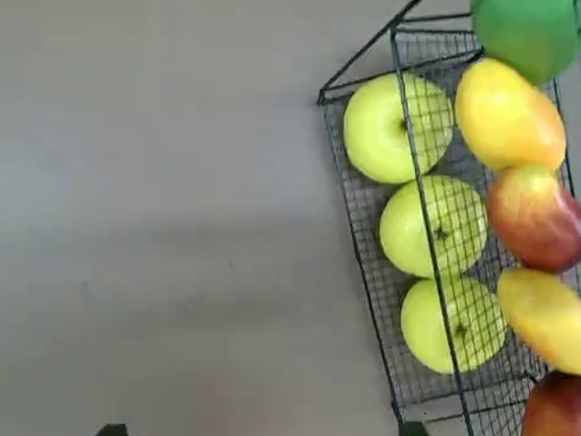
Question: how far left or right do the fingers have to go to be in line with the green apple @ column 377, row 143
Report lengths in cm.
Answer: Right by 8.9 centimetres.

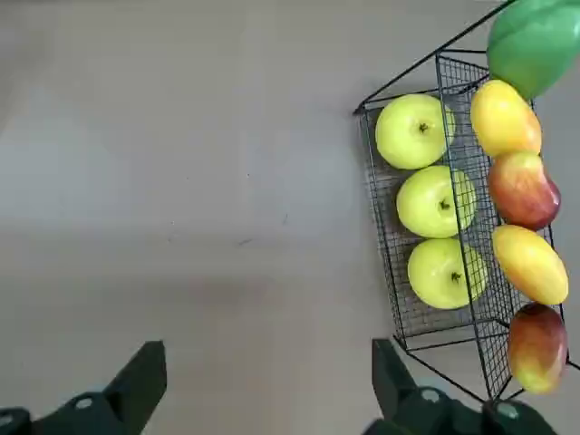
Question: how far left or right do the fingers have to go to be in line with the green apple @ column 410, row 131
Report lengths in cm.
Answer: Right by 17.3 centimetres.

